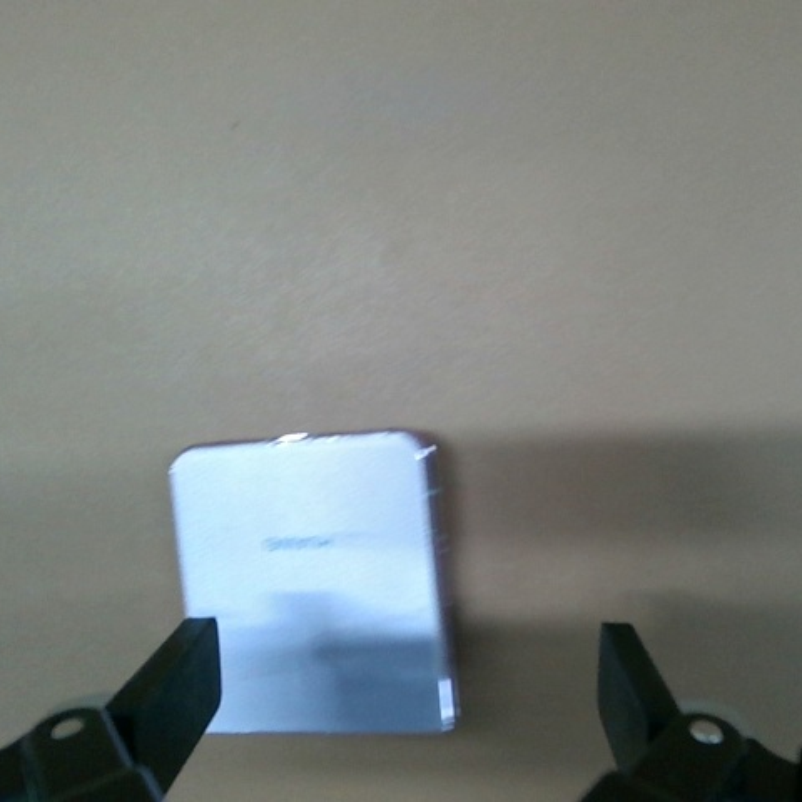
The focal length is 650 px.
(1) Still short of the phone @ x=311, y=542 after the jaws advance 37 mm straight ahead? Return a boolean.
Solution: False
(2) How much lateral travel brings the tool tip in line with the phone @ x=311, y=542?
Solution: Approximately 0.030 m left.
